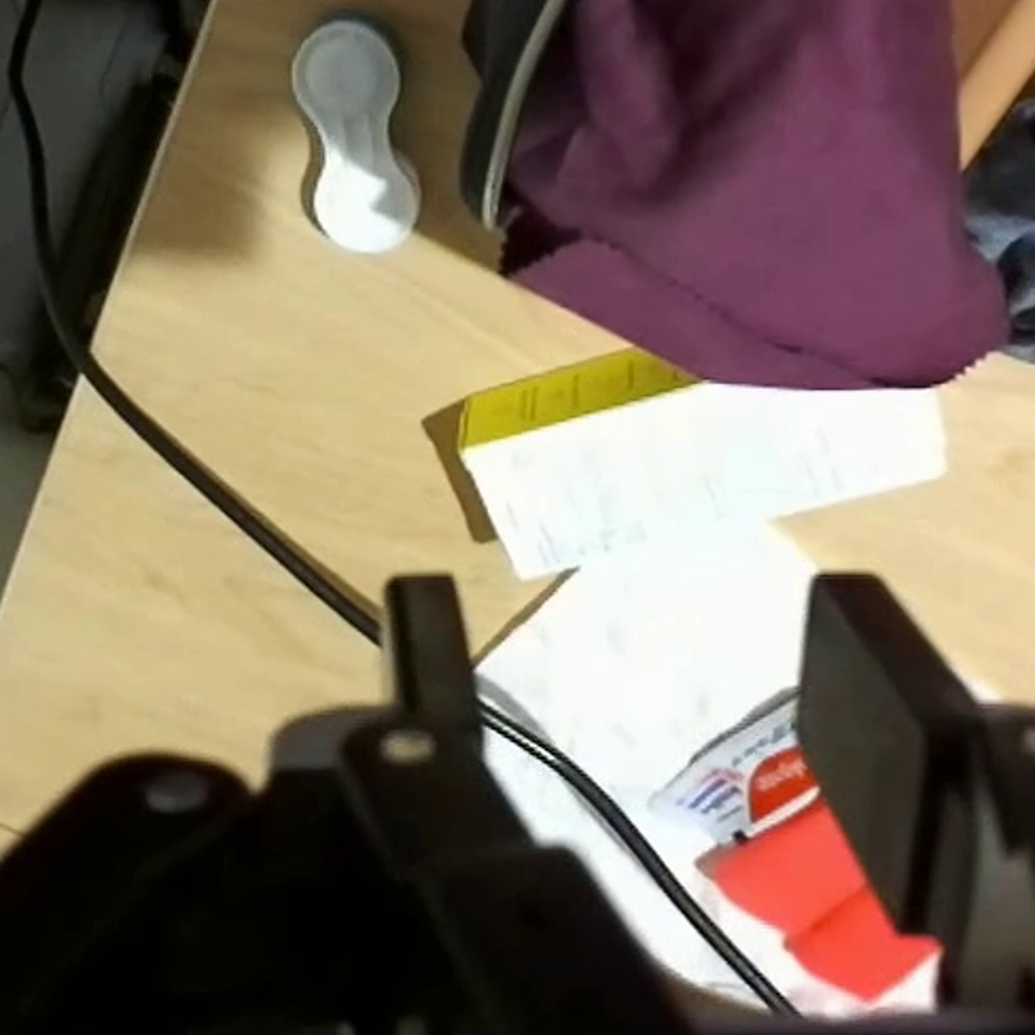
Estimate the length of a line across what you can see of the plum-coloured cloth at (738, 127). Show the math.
True size ≈ 8.8 cm
Edge pixels: (514, 151), (955, 105)
Size in the image = √((955 − 514)² + (151 − 105)²) = 443 px
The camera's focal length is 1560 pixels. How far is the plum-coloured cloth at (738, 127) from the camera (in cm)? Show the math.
Depth = focal length × true size ÷ size in the image = 1560 × 8.8 ÷ 443 = 31.0 cm
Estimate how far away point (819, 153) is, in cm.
30.4
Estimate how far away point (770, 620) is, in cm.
52.4
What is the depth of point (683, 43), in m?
0.305
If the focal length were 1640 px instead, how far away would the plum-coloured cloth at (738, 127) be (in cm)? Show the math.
Depth = focal length × true size ÷ size in the image = 1640 × 8.8 ÷ 443 = 32.6 cm
